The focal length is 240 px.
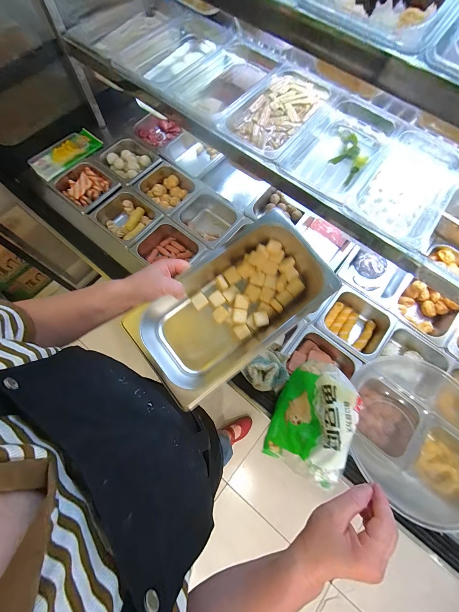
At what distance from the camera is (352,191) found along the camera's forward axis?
0.510 m

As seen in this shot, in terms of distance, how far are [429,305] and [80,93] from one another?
1.374 m

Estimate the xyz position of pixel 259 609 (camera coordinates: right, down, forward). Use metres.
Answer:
(0.033, 0.337, 0.268)

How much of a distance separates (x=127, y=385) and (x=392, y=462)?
61.2cm

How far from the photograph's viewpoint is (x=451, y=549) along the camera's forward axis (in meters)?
0.512

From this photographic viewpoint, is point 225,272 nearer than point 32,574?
No

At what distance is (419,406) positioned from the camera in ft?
1.752

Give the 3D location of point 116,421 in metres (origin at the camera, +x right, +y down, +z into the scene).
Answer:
(-0.118, 0.121, 0.252)

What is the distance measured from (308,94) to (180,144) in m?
0.464

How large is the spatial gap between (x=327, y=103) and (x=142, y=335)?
71.9 cm

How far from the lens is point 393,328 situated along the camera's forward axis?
655mm

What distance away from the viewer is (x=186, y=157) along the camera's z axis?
0.934 metres

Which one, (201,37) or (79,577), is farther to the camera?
(201,37)

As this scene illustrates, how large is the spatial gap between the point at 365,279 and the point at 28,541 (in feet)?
2.863

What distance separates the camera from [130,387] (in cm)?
30.5

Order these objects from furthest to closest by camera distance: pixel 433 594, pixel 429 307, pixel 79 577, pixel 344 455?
pixel 433 594
pixel 429 307
pixel 344 455
pixel 79 577

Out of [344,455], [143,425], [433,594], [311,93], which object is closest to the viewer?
[143,425]

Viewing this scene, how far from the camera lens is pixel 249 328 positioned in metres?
0.430

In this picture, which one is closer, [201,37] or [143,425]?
[143,425]

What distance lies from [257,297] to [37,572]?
1.235 ft

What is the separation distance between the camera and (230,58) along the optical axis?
28.21 inches

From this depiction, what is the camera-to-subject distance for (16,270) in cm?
128.3

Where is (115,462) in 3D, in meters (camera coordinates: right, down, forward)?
(-0.105, 0.144, 0.223)
